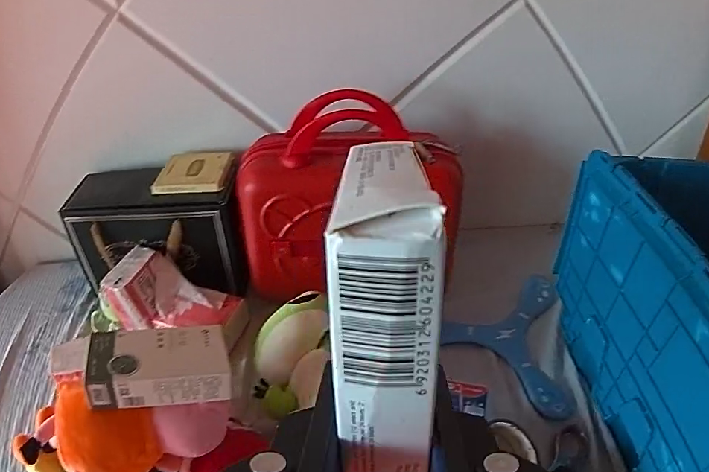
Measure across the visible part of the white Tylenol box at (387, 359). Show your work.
Physical size ≈ 1.8 cm
Edge pixels: (331, 359), (438, 359)
Size in pixels = 438 - 331 = 107 px
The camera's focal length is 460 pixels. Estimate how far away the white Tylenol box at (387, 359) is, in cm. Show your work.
Depth = focal length * physical size / size in pixels = 460 * 1.8 / 107 = 7.7 cm
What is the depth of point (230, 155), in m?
0.663
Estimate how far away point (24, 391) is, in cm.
52.3
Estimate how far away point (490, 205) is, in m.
0.837
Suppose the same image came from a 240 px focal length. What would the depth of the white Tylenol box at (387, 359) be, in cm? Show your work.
Depth = focal length * physical size / size in pixels = 240 * 1.8 / 107 = 4.0 cm
